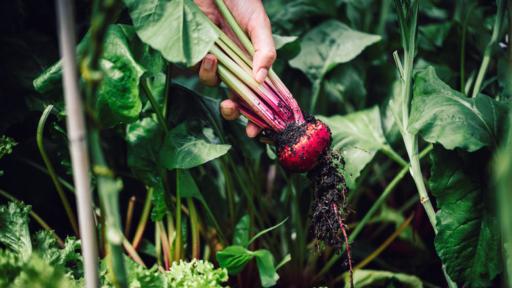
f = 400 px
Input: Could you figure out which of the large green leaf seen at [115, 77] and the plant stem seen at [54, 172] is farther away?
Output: the plant stem
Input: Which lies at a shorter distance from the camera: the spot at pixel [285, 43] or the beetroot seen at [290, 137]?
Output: the beetroot seen at [290, 137]
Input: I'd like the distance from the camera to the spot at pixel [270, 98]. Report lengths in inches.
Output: 20.3 inches
